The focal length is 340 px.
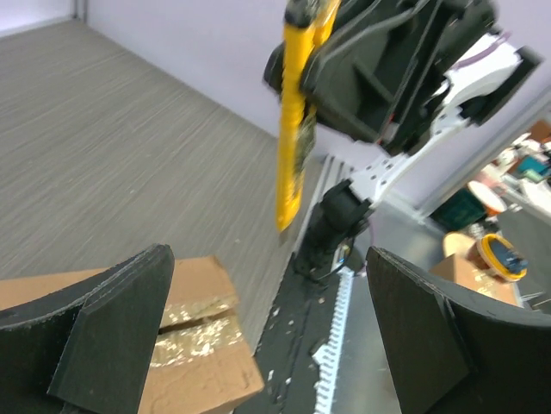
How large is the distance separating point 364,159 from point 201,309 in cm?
64.6

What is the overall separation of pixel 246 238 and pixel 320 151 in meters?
0.40

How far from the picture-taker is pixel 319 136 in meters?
0.87

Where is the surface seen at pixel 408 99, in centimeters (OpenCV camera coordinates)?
(7.7, -6.4, 19.7)

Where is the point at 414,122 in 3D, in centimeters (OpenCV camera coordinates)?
(12.6, -7.8, 30.5)

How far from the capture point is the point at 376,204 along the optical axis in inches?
21.71

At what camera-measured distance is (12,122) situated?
54.5 cm

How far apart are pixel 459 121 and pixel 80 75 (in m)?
0.71

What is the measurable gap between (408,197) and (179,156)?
0.60 metres

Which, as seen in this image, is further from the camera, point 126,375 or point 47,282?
point 47,282

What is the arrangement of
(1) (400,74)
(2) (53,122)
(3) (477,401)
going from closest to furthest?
(3) (477,401)
(1) (400,74)
(2) (53,122)

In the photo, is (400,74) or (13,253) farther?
(13,253)

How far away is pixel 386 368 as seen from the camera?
1.813 feet

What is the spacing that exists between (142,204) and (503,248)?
0.77 m

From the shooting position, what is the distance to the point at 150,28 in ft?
2.64

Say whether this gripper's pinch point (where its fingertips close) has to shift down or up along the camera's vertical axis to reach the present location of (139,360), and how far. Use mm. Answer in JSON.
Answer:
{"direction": "down", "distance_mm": 33}

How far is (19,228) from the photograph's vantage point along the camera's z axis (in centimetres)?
44.4

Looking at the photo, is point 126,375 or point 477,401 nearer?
point 477,401

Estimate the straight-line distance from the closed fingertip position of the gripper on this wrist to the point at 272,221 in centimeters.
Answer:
50.7

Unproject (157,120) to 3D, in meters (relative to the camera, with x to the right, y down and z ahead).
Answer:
(-0.246, -0.184, 0.700)

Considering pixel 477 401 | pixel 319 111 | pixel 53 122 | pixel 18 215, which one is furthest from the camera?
pixel 53 122

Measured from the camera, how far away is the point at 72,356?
7.5 cm

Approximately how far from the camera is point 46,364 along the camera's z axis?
0.07 m

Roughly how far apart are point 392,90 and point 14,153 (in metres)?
0.57

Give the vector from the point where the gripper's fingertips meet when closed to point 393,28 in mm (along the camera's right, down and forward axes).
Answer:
(63, -109, 20)

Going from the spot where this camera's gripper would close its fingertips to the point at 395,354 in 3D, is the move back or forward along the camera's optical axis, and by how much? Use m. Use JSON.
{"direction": "back", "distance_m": 0.035}

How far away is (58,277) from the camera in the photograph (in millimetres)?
329
